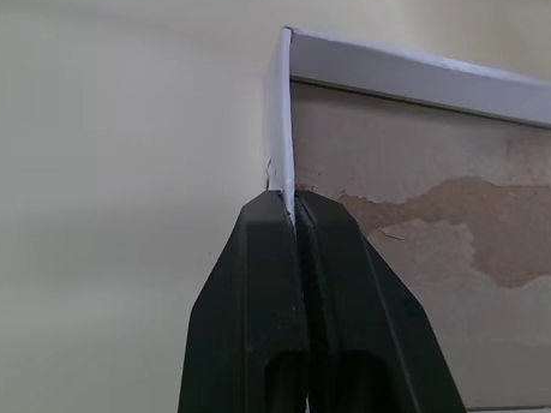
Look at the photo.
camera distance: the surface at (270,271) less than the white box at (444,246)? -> yep
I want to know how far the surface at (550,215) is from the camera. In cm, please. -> 14.8 centimeters
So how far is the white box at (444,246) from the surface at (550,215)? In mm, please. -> 45 millimeters
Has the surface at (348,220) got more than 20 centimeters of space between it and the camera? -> nope
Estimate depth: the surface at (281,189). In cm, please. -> 9.7 centimeters
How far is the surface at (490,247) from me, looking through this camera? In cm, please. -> 13.4 centimeters
